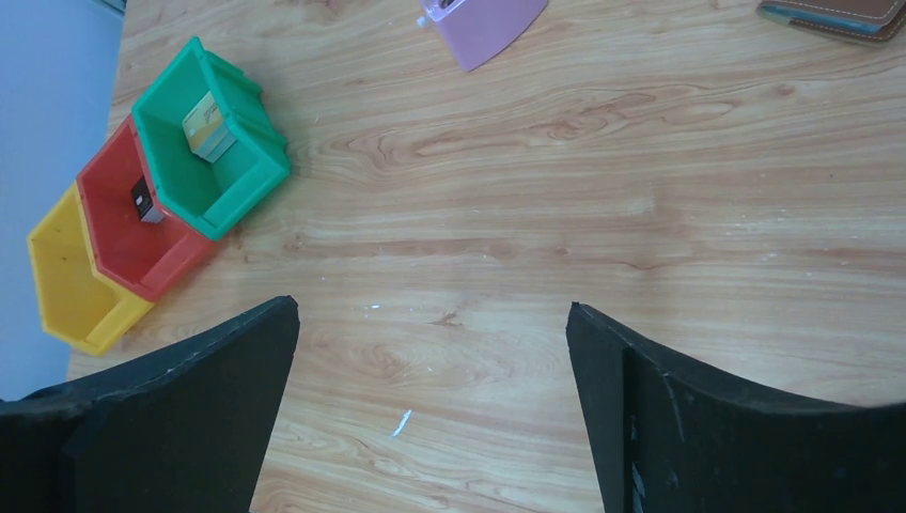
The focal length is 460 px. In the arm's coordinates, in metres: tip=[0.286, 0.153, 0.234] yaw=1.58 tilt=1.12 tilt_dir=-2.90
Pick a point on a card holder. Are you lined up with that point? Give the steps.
Card holder: at (876, 26)
Where the gripper would land, going straight down: (573, 327)
Offset right in the picture ≈ 0.193 m
Offset up in the picture ≈ 0.173 m
Picture right, in the arm's axes = (cos(yaw), sin(yaw)) = (cos(1.58), sin(1.58)) = (-0.009, 1.000)
Picture up, in the arm's axes = (-sin(yaw), cos(yaw)) = (-1.000, -0.009)
Move = offset right × picture right + offset up × picture up = 0.193 × (-0.009, 1.000) + 0.173 × (-1.000, -0.009) = (-0.175, 0.191) m
New position = tip + move = (0.286, 0.153) + (-0.175, 0.191) = (0.111, 0.344) m
Length of the move = √((-0.175)² + 0.191²) = 0.259 m
Lined up (within 0.02 m)? 0.259 ≥ 0.02, so no
